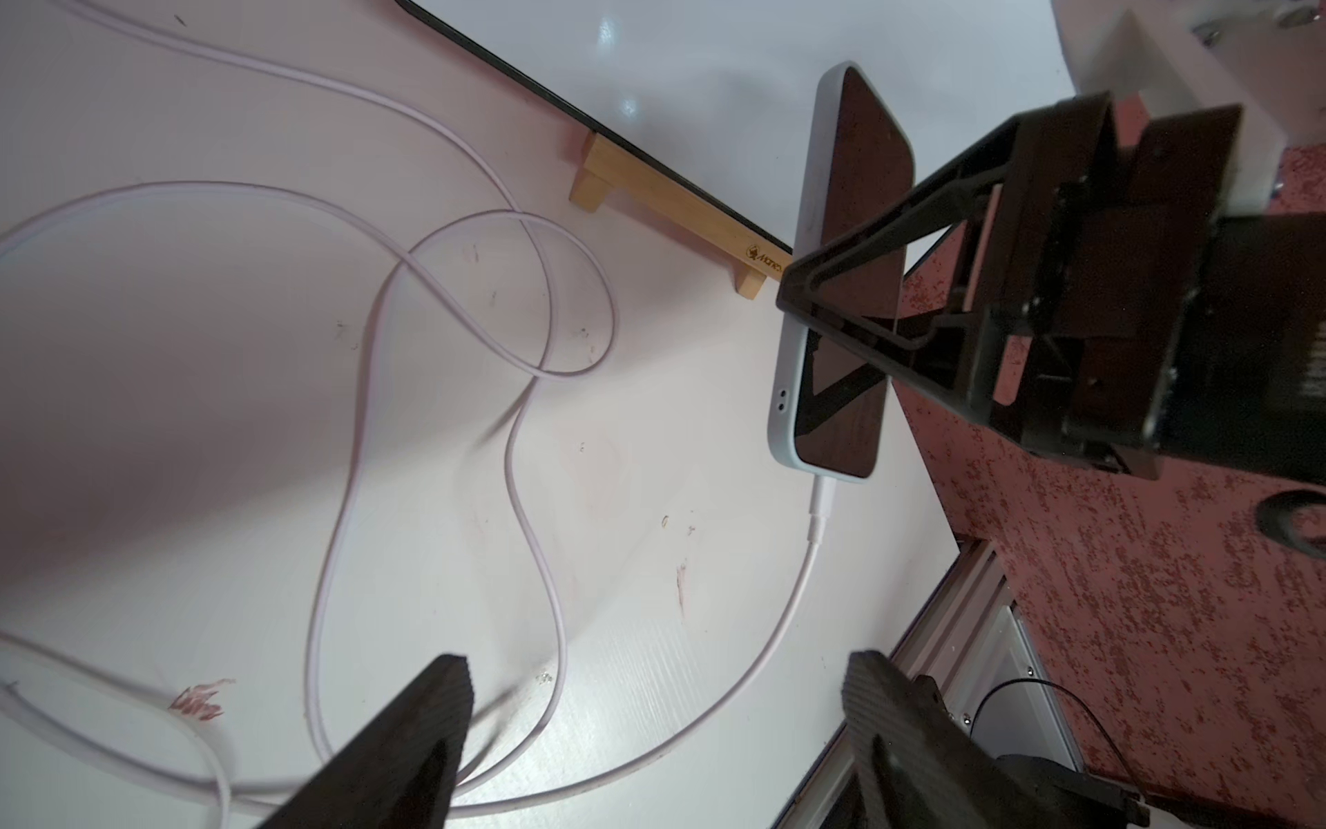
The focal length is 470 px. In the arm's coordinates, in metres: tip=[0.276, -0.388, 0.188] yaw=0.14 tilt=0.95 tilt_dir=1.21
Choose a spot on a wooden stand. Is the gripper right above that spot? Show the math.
Wooden stand: pixel (668, 208)
Spot straight below the gripper: (463, 615)
Gap right in the picture ≈ 0.090 m
Gap up in the picture ≈ 0.238 m
Picture right, in the arm's axes = (cos(yaw), sin(yaw)) = (cos(0.14), sin(0.14)) = (0.990, 0.140)
Picture up, in the arm's axes = (-sin(yaw), cos(yaw)) = (-0.140, 0.990)
Move = gap right · picture right + gap up · picture up = 0.090 · (0.990, 0.140) + 0.238 · (-0.140, 0.990) = (0.056, 0.248) m
New position = tip + move = (0.276, -0.388) + (0.056, 0.248) = (0.332, -0.140) m
Distance to move = √(0.056² + 0.248²) = 0.254 m
Lined up (within 0.02 m)? 0.254 ≥ 0.02, so no
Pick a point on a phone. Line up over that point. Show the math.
Phone: pixel (851, 208)
Spot straight below the gripper: (463, 615)
Gap right in the picture ≈ 0.091 m
Gap up in the picture ≈ 0.149 m
Picture right, in the arm's axes = (cos(yaw), sin(yaw)) = (cos(0.14), sin(0.14)) = (0.990, 0.140)
Picture up, in the arm's axes = (-sin(yaw), cos(yaw)) = (-0.140, 0.990)
Move = gap right · picture right + gap up · picture up = 0.091 · (0.990, 0.140) + 0.149 · (-0.140, 0.990) = (0.069, 0.160) m
New position = tip + move = (0.276, -0.388) + (0.069, 0.160) = (0.345, -0.228) m
Distance to move = √(0.069² + 0.160²) = 0.174 m
Lined up to begin with (within 0.02 m)? 0.174 ≥ 0.02, so no
